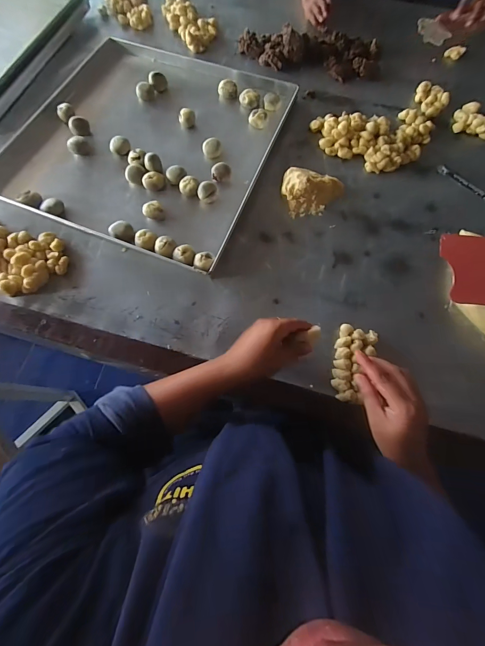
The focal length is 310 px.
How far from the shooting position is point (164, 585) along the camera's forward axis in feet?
0.655

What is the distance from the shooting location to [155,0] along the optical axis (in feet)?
2.491

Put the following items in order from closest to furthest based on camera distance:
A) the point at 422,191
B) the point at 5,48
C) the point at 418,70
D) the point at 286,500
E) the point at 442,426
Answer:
the point at 286,500, the point at 442,426, the point at 422,191, the point at 5,48, the point at 418,70

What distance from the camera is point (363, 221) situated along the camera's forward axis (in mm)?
579

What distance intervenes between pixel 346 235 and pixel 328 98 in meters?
0.373

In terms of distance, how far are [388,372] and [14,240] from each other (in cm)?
65.3

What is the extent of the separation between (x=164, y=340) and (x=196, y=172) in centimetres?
34.8

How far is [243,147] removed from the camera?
627mm

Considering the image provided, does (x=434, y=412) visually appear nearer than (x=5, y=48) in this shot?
Yes

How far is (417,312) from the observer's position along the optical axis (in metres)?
0.522

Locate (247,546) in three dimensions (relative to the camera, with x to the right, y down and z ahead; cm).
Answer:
(0.4, 14.5, 23.3)

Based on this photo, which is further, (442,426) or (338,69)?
(338,69)

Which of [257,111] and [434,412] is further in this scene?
[257,111]

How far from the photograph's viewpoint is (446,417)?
52.0cm

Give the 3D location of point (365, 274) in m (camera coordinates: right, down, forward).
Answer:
(0.221, -0.093, 0.545)

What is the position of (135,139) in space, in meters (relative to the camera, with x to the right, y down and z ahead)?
(-0.230, -0.402, 0.622)

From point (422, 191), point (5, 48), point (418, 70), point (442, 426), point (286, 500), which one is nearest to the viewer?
point (286, 500)

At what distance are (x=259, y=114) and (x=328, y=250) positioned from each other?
0.343 metres

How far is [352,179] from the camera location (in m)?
0.613

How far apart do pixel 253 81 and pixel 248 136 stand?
0.561ft

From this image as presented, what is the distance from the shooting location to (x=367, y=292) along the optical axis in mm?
537

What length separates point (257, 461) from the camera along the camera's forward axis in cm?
31.9

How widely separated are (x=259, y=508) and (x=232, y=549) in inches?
1.69
